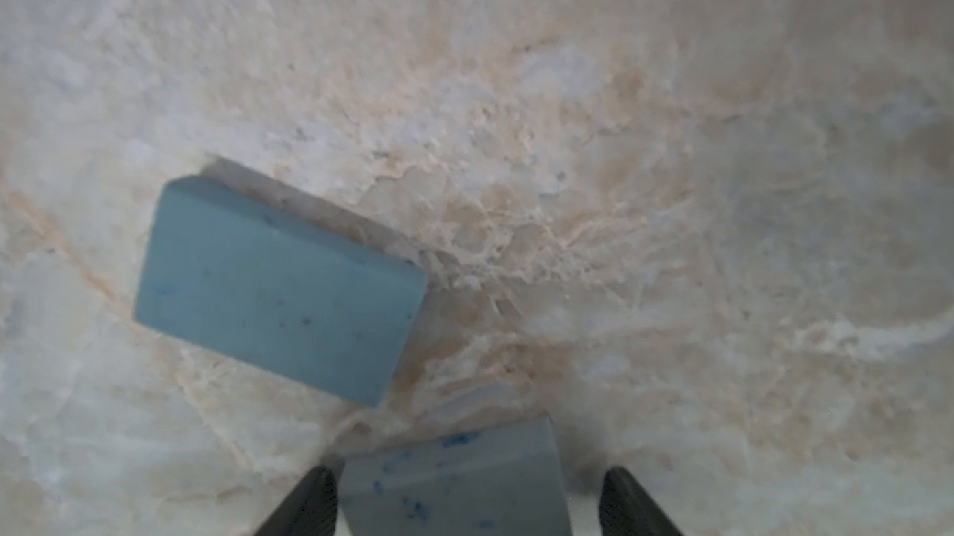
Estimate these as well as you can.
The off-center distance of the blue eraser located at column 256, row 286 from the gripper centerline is 1.4 in left.
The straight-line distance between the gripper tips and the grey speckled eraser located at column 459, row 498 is 0.4 in.
